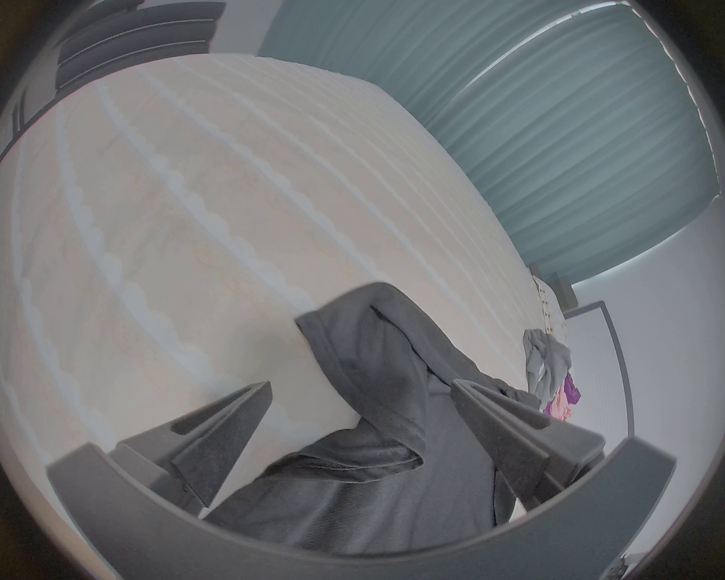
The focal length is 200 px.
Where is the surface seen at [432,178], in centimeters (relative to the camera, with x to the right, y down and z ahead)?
(17.6, -27.9, 43.2)

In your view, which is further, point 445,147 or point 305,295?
point 445,147

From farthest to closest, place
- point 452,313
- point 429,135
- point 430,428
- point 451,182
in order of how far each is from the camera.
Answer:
point 429,135 → point 451,182 → point 452,313 → point 430,428

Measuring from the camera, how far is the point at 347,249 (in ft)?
0.605

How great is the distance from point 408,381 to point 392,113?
2.707 ft

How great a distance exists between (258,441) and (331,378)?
63 mm

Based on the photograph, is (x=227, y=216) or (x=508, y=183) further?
(x=508, y=183)

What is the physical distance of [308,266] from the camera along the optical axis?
6.05 inches

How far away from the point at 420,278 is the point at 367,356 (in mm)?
129

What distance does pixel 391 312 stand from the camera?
16.5 cm

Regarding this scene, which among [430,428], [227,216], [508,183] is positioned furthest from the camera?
[508,183]

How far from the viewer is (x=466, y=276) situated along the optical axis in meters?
0.327

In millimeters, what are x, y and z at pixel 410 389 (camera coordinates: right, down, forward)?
(36, 74, 134)

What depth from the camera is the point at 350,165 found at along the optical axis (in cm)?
24.2

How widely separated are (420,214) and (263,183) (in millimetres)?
240

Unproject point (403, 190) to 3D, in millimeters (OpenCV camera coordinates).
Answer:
(69, -166, 300)

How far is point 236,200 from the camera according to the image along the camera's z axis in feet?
0.439

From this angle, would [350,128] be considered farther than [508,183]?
No

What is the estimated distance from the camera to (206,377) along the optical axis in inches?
3.51

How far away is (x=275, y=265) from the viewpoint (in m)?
0.138

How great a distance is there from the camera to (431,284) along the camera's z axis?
246 millimetres

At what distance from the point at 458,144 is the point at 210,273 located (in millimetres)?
1494

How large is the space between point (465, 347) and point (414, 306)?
0.440ft
